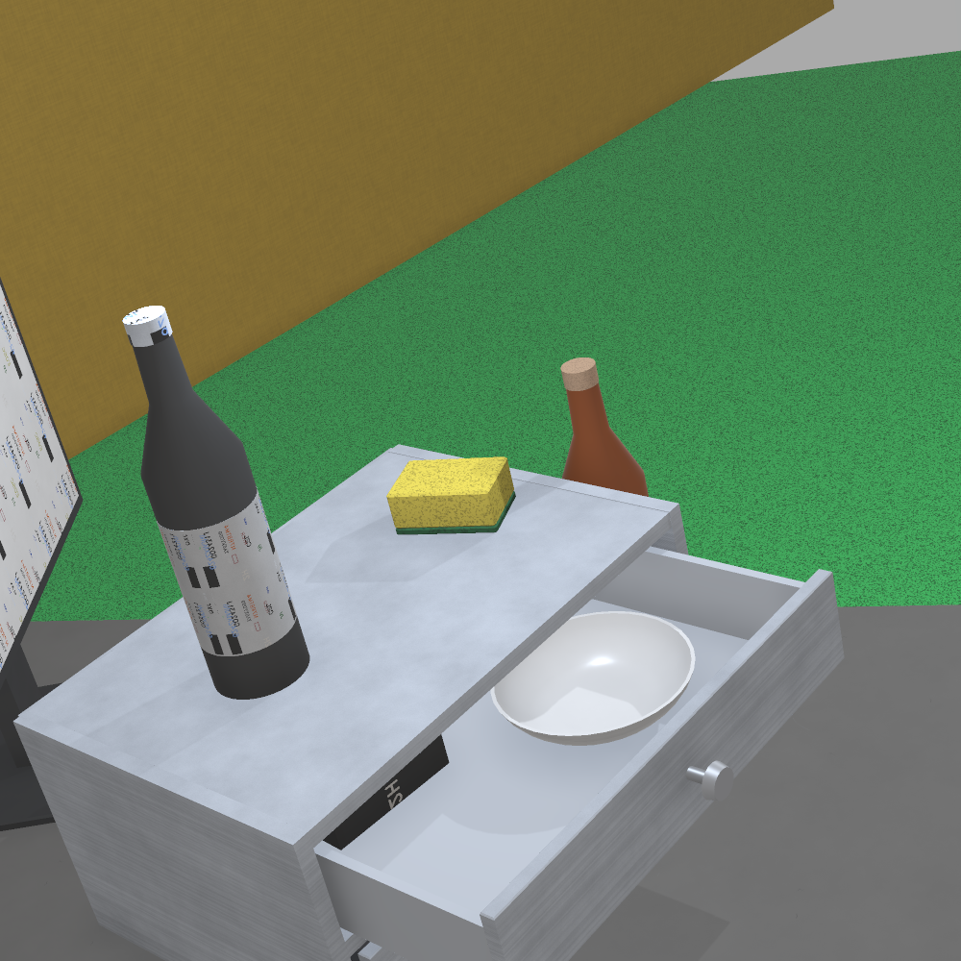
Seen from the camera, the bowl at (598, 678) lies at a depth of 1.38 metres.
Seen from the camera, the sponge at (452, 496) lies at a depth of 1.42 metres.
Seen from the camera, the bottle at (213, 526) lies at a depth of 1.22 metres.
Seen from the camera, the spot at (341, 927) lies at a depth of 1.20 metres.
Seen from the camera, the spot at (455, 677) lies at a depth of 1.26 metres.
